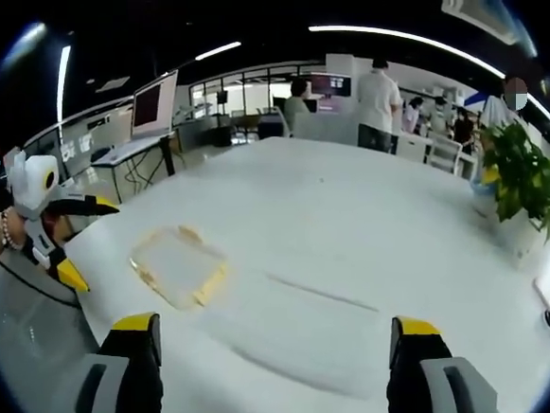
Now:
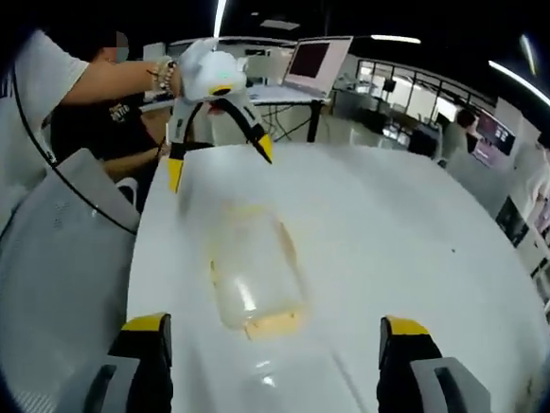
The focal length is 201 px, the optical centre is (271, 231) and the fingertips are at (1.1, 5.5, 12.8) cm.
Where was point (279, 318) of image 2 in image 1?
[214, 278]
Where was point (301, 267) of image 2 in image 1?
[211, 245]
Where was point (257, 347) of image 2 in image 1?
[211, 308]
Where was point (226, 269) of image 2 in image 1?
[157, 276]
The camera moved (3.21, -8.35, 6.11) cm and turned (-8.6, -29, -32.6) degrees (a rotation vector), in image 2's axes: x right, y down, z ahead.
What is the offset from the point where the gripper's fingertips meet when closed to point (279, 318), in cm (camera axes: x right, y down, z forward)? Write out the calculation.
In image 1: (214, 278)
Lens distortion: small
Without the rotation = (214, 278) rotated by (8.6, 29, 32.6) degrees = (306, 239)
Parallax in y = 239 - 318 = -79 px
Pixels from centre = 239 - 231 = 8 px
Depth = (focal length × move down - pixels from centre × move ahead) / parallax = (201 × (-8.35) - 8 × 6.11) / (-79) = (-1678.35 - 48.88) / (-79) = -1727.23 / (-79) = 21.9 cm
Right of the camera ≈ 0.9 cm
Down from the camera ≈ 10.2 cm
From the fingertips = (right, down, depth) - fingertips = (0.9, 10.2, 21.9) - (1.1, 5.5, 12.8) = (-0.2, 4.7, 9.1) cm
Between the fingers? no
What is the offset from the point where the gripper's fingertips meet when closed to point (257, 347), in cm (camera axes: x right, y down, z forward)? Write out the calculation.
In image 1: (211, 308)
Lens distortion: too large to triangulate
Depth by eye ≈ 18.5 cm
Right of the camera ≈ -1.5 cm
Down from the camera ≈ 12.1 cm
From the fingertips = (right, down, depth) - fingertips = (-1.5, 12.1, 18.5) - (1.1, 5.5, 12.8) = (-2.6, 6.6, 5.7) cm
Between the fingers? no
